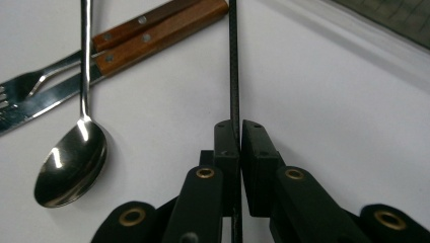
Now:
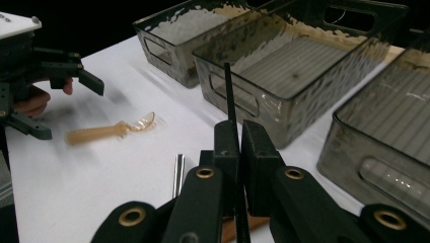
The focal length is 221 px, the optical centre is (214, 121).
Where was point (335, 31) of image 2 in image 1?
out of view
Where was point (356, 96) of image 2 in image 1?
out of view
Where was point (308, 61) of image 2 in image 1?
out of view
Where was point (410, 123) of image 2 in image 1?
out of view
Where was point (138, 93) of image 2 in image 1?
out of view
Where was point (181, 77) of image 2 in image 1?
out of view
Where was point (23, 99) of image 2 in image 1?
out of view
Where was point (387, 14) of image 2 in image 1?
out of view
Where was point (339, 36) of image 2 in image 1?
out of view
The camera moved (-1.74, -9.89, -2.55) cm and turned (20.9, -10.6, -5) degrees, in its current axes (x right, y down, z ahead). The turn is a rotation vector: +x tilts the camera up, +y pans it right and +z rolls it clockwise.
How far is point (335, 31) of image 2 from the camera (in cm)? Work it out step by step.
Match in image 1: out of view, so can't triangulate
Estimated depth ~ 38.0 cm
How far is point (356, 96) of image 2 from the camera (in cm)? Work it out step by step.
Match in image 1: out of view, so can't triangulate
Estimated depth ~ 18.7 cm
